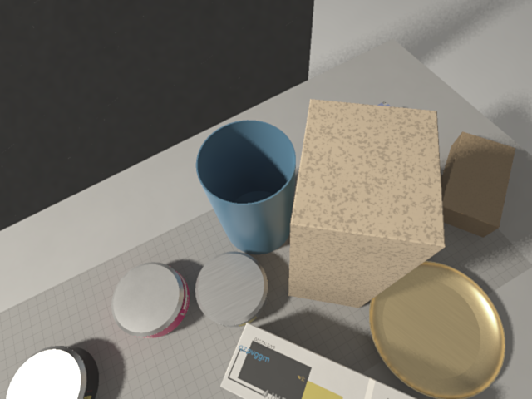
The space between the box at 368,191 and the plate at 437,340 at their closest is 0.9 centimetres.
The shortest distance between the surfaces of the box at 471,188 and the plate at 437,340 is 6.3 centimetres.
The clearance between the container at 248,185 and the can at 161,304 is 7.5 centimetres.
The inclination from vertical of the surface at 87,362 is 1°.
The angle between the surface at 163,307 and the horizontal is 0°.
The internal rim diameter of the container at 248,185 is 9.2 centimetres.
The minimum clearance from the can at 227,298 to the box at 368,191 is 2.4 centimetres.
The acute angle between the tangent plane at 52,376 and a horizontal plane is 0°.
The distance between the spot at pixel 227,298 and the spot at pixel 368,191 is 23.7 centimetres.
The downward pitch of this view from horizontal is 64°.
